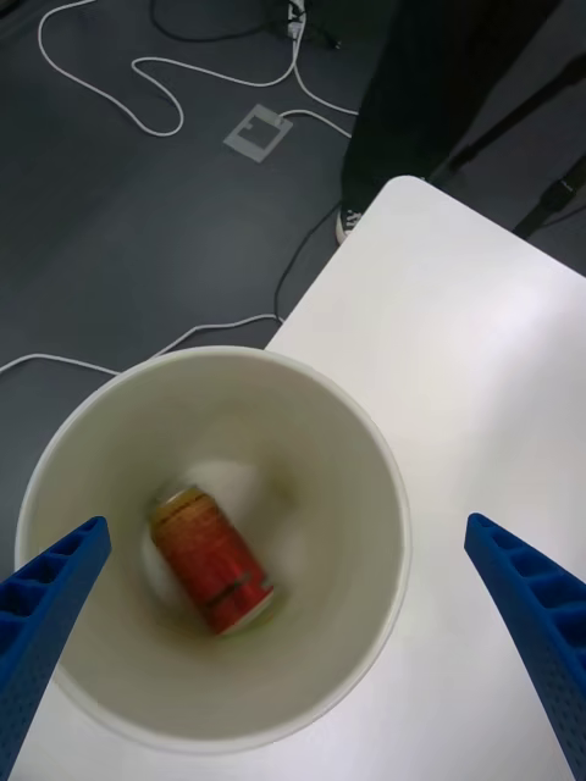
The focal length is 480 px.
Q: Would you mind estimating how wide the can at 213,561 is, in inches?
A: 2.2
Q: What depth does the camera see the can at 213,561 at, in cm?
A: 35.3
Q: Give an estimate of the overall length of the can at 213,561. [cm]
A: 10.7
